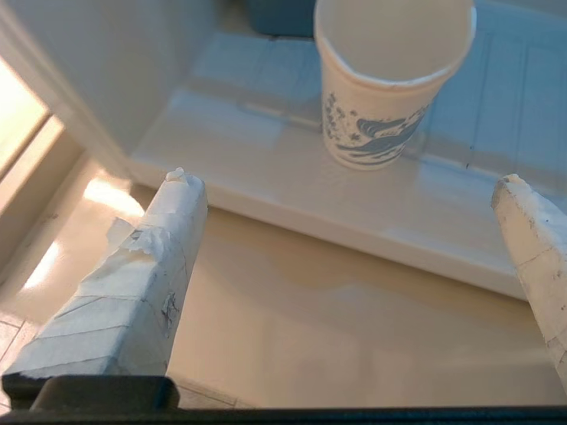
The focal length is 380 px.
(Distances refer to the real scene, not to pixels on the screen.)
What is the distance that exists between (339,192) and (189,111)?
0.390ft

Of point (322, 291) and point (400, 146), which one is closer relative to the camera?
point (400, 146)

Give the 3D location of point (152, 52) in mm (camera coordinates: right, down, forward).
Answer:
(-79, -97, 239)

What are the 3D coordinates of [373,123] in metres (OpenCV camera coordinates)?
(0.043, -0.042, 0.179)

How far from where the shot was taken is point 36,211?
0.30 m

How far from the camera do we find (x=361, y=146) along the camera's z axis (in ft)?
0.69

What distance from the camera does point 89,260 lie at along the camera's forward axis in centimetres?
29.2

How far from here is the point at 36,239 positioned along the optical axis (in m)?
0.30

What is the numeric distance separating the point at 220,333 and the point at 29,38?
193mm

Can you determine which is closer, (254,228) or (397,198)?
(397,198)

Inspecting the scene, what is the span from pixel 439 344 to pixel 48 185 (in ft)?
1.01

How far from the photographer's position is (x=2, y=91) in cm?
35.6

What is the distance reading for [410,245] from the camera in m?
0.23

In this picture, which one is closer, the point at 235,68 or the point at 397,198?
the point at 397,198

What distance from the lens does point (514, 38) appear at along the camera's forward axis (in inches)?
10.97

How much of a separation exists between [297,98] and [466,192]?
0.433 feet

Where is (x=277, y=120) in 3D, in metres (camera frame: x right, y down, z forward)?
(-0.003, -0.064, 0.265)

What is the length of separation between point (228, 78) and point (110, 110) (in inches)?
3.39

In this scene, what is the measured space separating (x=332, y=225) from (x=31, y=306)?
0.22 m

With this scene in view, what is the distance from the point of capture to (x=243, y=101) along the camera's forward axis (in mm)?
272

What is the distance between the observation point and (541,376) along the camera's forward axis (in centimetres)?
24.0
